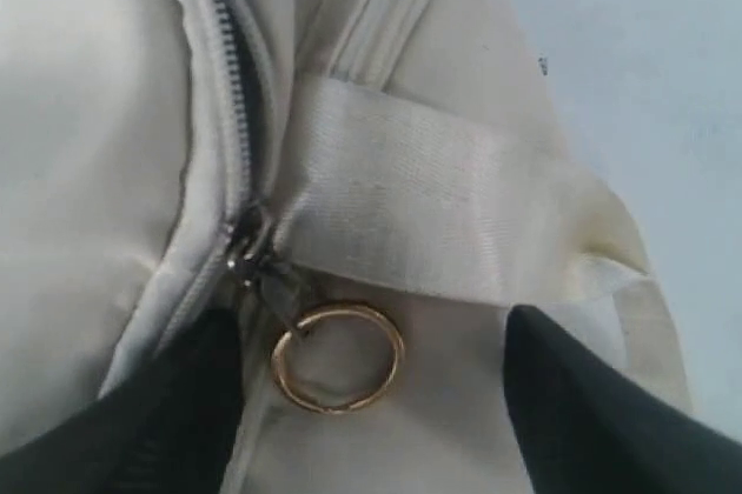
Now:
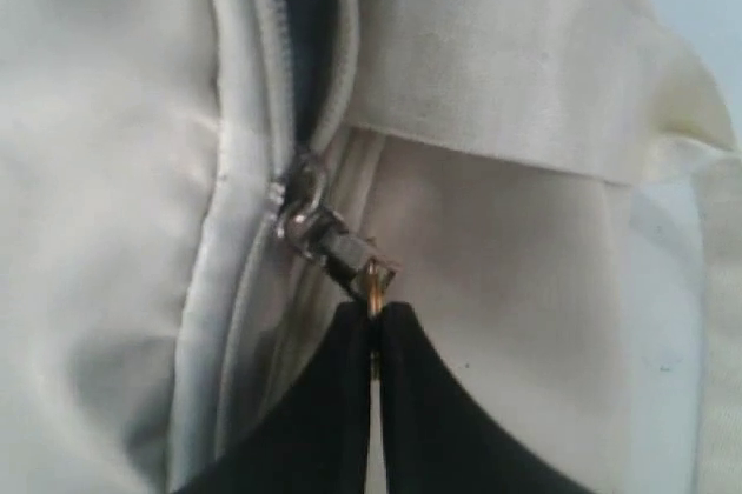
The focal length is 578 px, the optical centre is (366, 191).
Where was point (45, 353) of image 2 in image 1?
out of view
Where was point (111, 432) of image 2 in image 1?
out of view
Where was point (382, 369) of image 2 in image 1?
on the gripper
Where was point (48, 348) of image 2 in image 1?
out of view
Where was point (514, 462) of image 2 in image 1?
on the gripper
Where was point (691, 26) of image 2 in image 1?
[611, 147]
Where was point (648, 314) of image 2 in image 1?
hidden
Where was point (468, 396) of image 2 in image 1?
on the gripper
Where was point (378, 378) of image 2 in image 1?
on the gripper
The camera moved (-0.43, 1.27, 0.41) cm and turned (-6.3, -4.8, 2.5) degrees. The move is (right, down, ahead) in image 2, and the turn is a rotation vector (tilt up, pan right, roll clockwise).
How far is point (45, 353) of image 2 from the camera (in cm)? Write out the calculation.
In image 1: out of view, so can't triangulate
Estimated depth ≈ 9.3 cm
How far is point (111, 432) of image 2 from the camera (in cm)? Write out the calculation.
In image 1: out of view, so can't triangulate
Estimated depth ≈ 9.6 cm
